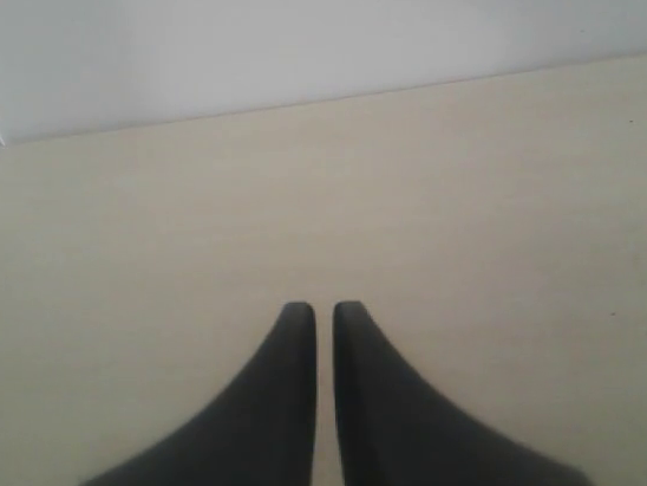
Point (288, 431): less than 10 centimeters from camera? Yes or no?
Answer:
Yes
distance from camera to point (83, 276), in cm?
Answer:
About 45.7 centimeters
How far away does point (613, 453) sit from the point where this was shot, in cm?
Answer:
About 28.7 centimeters
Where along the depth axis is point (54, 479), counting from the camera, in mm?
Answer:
About 317 millimeters
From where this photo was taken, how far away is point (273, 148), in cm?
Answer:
About 58.3 centimeters
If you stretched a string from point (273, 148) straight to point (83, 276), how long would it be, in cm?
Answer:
About 22.1 centimeters
